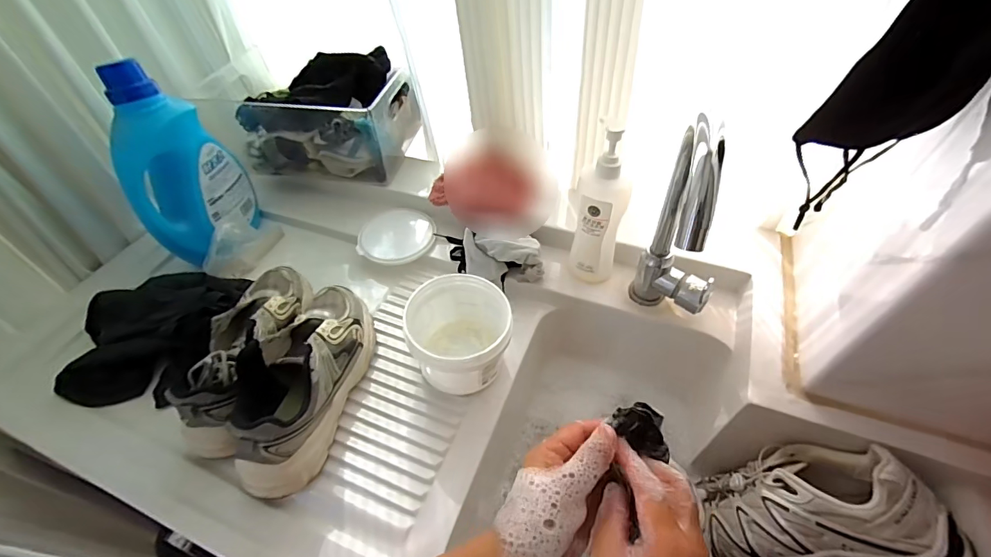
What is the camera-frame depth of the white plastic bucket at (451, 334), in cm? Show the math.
Opposite edges: (457, 273), (457, 395)
Actual span across the line of sight ≈ 14.7 cm
Span in pixels = 395 - 273 = 122 px
Focal length ≈ 430 px
Distance from the camera = focal length × actual span / span in pixels = 430 × 14.7 / 122 = 51.8 cm
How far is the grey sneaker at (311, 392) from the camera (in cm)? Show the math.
Opposite edges: (339, 286), (245, 491)
Actual span across the line of sight ≈ 25.9 cm
Span in pixels = √((339 - 245)² + (491 - 286)²) = 226 px
Distance from the camera = focal length × actual span / span in pixels = 430 × 25.9 / 226 = 49.3 cm
